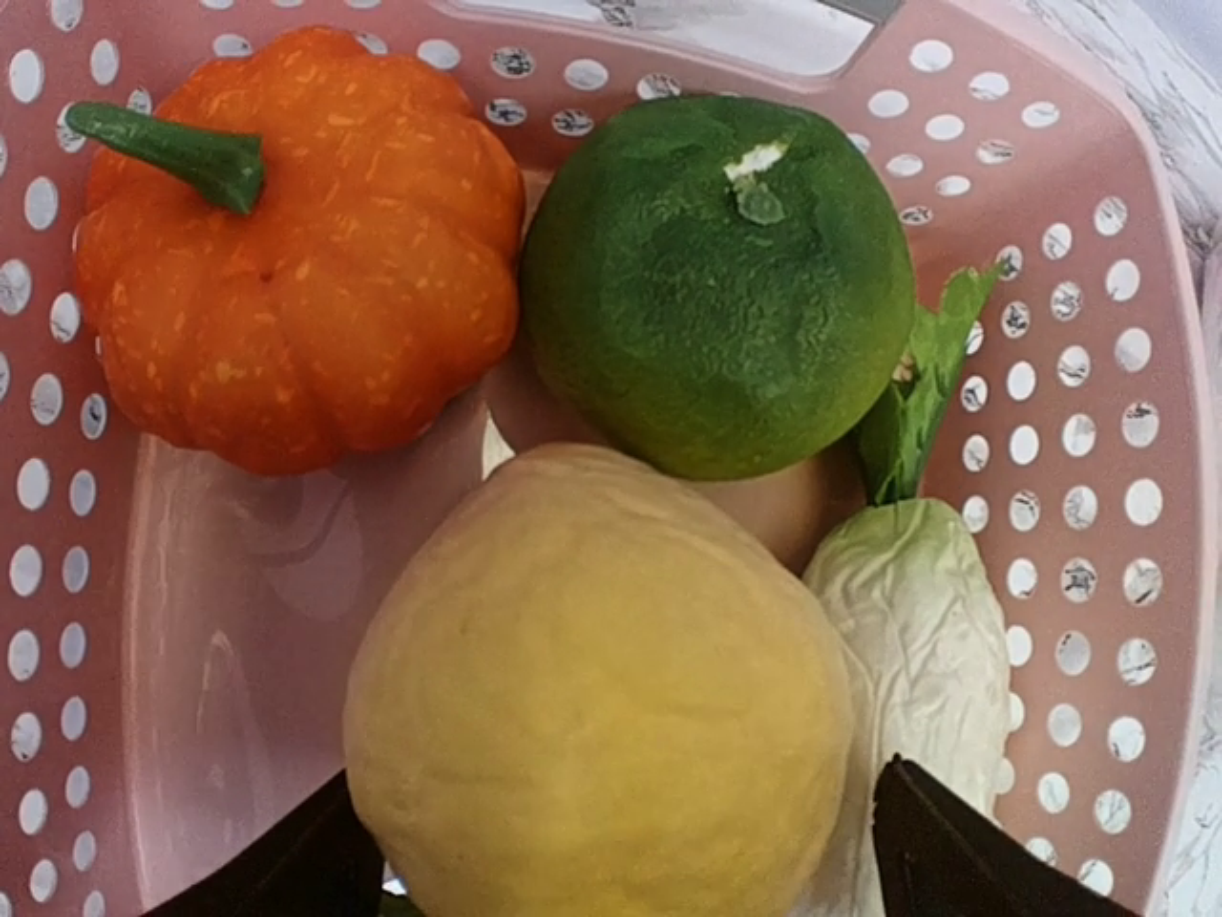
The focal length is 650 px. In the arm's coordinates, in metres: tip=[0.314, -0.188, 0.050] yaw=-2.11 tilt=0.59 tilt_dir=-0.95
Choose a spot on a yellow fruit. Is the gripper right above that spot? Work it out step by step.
Yellow fruit: at (594, 709)
Where the gripper would land: (629, 807)
Offset right in the image ≈ -0.010 m
Offset up in the image ≈ 0.023 m
Image right, in the arm's axes = (cos(yaw), sin(yaw)) = (cos(-2.11), sin(-2.11)) = (-0.513, -0.858)
Image up, in the arm's axes = (-sin(yaw), cos(yaw)) = (0.858, -0.513)
Move = offset right × image right + offset up × image up = -0.010 × (-0.513, -0.858) + 0.023 × (0.858, -0.513) = (0.025, -0.003) m
Target = tip + move = (0.314, -0.188) + (0.025, -0.003) = (0.339, -0.191) m
Length of the move = √(0.025² + (-0.003)²) = 0.025 m
Lined up (within 0.02 m)? 0.025 ≥ 0.02, so no
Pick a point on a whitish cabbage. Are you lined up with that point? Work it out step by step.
Whitish cabbage: at (917, 633)
Where the gripper would land: (629, 807)
Offset right in the image ≈ 0.053 m
Offset up in the image ≈ 0.024 m
Image right, in the arm's axes = (cos(yaw), sin(yaw)) = (cos(-2.11), sin(-2.11)) = (-0.513, -0.858)
Image up, in the arm's axes = (-sin(yaw), cos(yaw)) = (0.858, -0.513)
Move = offset right × image right + offset up × image up = 0.053 × (-0.513, -0.858) + 0.024 × (0.858, -0.513) = (-0.007, -0.058) m
Target = tip + move = (0.314, -0.188) + (-0.007, -0.058) = (0.307, -0.246) m
Length of the move = √((-0.007)² + (-0.058)²) = 0.058 m
Lined up (within 0.02 m)? 0.058 ≥ 0.02, so no
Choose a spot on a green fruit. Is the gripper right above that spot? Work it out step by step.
Green fruit: at (716, 287)
Where the gripper would land: (629, 807)
Offset right in the image ≈ 0.011 m
Offset up in the image ≈ 0.079 m
Image right, in the arm's axes = (cos(yaw), sin(yaw)) = (cos(-2.11), sin(-2.11)) = (-0.513, -0.858)
Image up, in the arm's axes = (-sin(yaw), cos(yaw)) = (0.858, -0.513)
Move = offset right × image right + offset up × image up = 0.011 × (-0.513, -0.858) + 0.079 × (0.858, -0.513) = (0.062, -0.050) m
Target = tip + move = (0.314, -0.188) + (0.062, -0.050) = (0.376, -0.238) m
Length of the move = √(0.062² + (-0.050)²) = 0.080 m
Lined up (within 0.02 m)? 0.080 ≥ 0.02, so no
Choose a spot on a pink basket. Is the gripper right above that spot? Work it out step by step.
Pink basket: at (1146, 383)
Where the gripper would land: (629, 807)
Offset right in the image ≈ 0.094 m
Offset up in the image ≈ 0.067 m
Image right, in the arm's axes = (cos(yaw), sin(yaw)) = (cos(-2.11), sin(-2.11)) = (-0.513, -0.858)
Image up, in the arm's axes = (-sin(yaw), cos(yaw)) = (0.858, -0.513)
Move = offset right × image right + offset up × image up = 0.094 × (-0.513, -0.858) + 0.067 × (0.858, -0.513) = (0.009, -0.115) m
Target = tip + move = (0.314, -0.188) + (0.009, -0.115) = (0.323, -0.303) m
Length of the move = √(0.009² + (-0.115)²) = 0.115 m
Lined up (within 0.02 m)? 0.115 ≥ 0.02, so no
